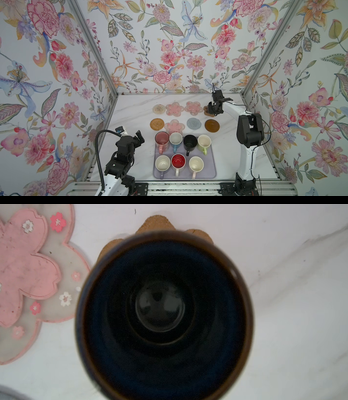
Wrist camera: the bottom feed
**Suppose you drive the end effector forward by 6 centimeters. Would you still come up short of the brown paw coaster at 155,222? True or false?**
True.

